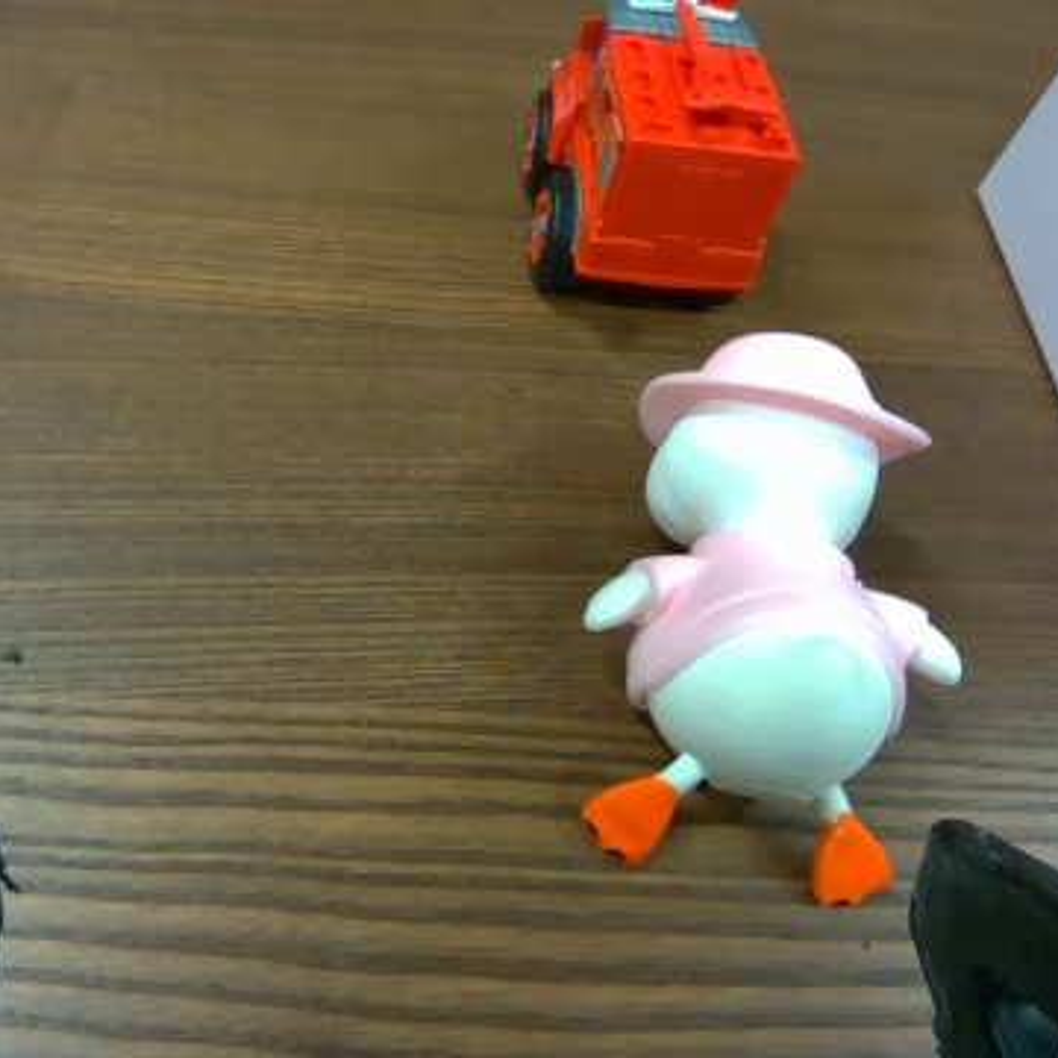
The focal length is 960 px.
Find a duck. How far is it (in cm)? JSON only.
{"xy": [771, 656], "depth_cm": 18.0}
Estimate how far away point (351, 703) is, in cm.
21.0
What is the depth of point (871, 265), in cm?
32.2
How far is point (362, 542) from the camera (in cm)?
23.3
